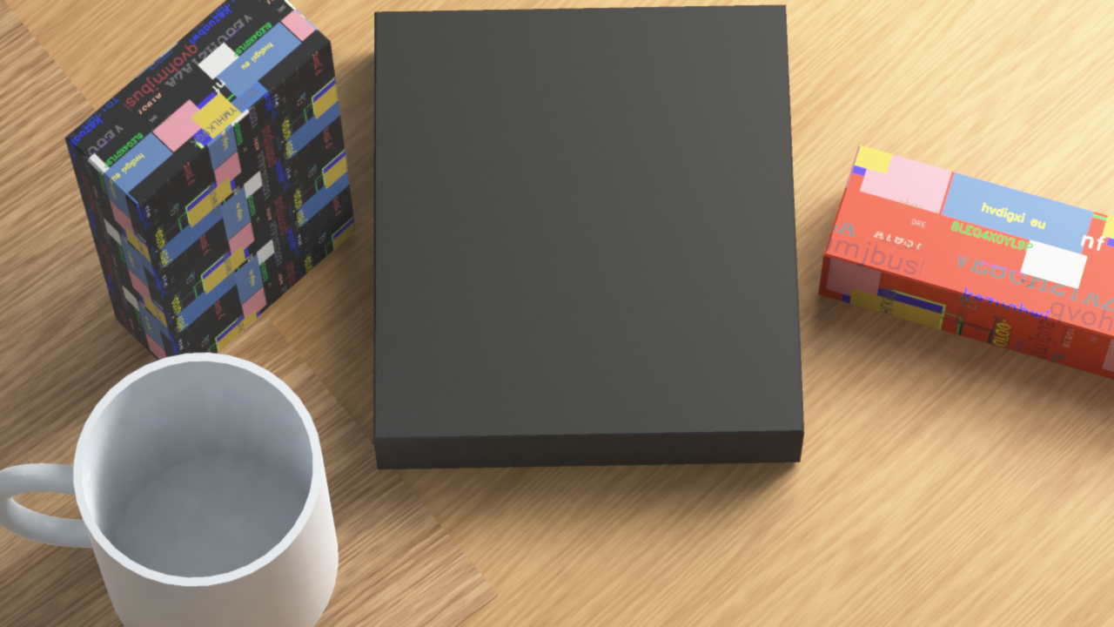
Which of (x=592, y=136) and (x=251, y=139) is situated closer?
(x=251, y=139)

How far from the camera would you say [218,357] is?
136.1 centimetres

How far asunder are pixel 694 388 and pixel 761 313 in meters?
0.038

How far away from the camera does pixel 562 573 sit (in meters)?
1.431

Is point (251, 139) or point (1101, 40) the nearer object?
point (251, 139)

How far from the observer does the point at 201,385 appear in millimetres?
1381

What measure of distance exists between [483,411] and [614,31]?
0.520ft

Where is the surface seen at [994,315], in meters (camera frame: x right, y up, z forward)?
(0.158, -0.001, 1.439)

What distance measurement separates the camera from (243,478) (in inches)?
56.72

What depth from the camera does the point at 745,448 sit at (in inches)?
56.36

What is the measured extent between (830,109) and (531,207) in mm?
129

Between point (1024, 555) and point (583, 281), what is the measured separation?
187 mm

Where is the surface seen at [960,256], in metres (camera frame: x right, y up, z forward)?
(0.146, 0.021, 1.437)

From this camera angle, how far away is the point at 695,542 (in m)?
1.436

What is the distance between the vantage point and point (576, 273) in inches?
56.74

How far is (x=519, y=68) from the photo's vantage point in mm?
1473

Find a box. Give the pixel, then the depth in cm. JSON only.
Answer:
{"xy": [216, 177], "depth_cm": 134.5}
